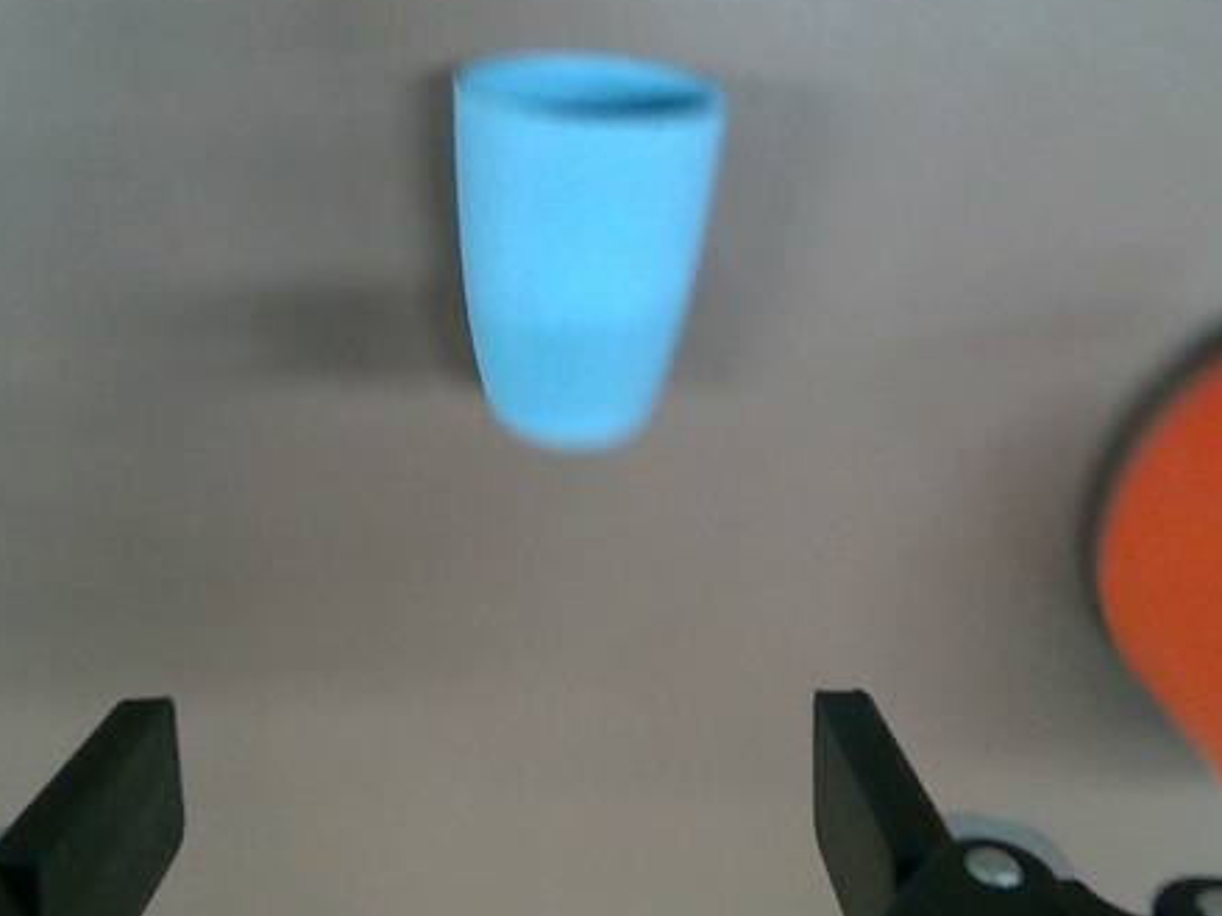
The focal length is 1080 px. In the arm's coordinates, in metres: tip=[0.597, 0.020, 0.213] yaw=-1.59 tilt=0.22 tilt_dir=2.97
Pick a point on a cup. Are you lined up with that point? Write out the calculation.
Cup: at (585, 243)
Spot straight below the gripper: (543, 348)
Offset right in the picture ≈ 0.012 m
Offset up in the picture ≈ 0.033 m
Picture right, in the arm's axes = (cos(yaw), sin(yaw)) = (cos(-1.59), sin(-1.59)) = (-0.019, -1.000)
Picture up, in the arm's axes = (-sin(yaw), cos(yaw)) = (1.000, -0.019)
Move = offset right × picture right + offset up × picture up = 0.012 × (-0.019, -1.000) + 0.033 × (1.000, -0.019) = (0.033, -0.013) m
Goal = tip + move = (0.597, 0.020) + (0.033, -0.013) = (0.630, 0.007) m
Distance to move = √(0.033² + (-0.013)²) = 0.035 m
Lined up (within 0.02 m)? 0.035 ≥ 0.02, so no
